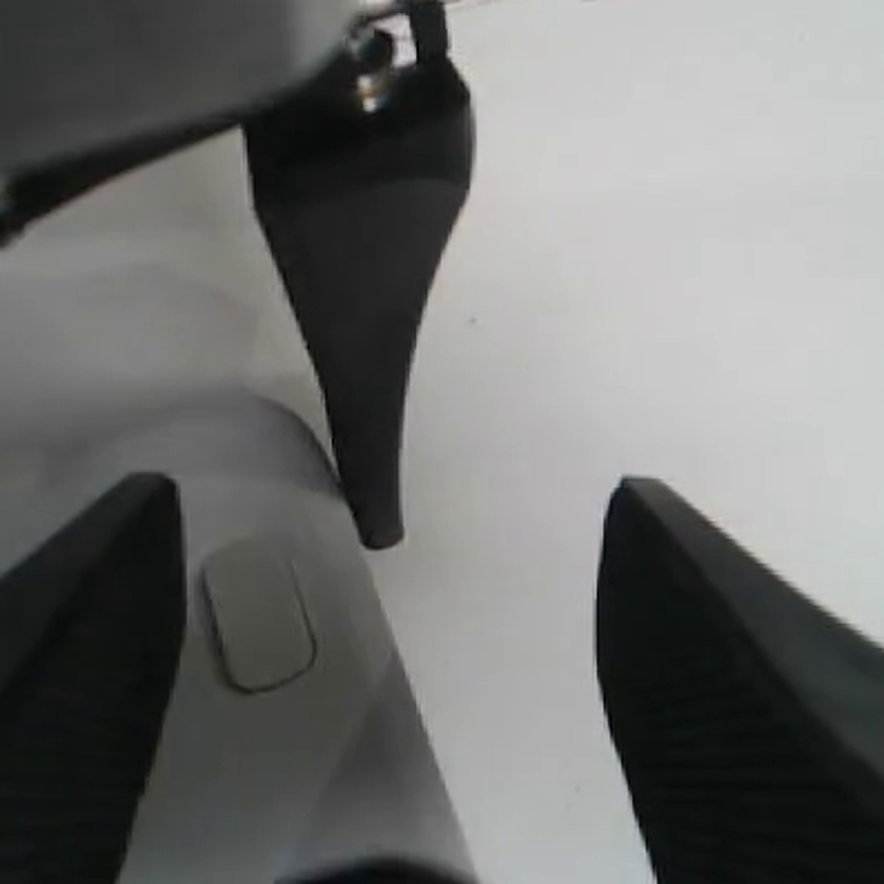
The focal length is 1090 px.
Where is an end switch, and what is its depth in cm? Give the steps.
Location: (259, 620)
Edge pixels: (238, 542), (277, 686)
Apparent size = √((277 - 238)² + (686 - 542)²) = 149 px
Physical size ≈ 1.9 cm
Distance from the camera = focal length · physical size / apparent size = 1090 · 1.9 / 149 = 13.9 cm
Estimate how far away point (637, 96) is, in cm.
22.4
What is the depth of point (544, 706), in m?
0.17
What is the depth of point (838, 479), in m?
0.19
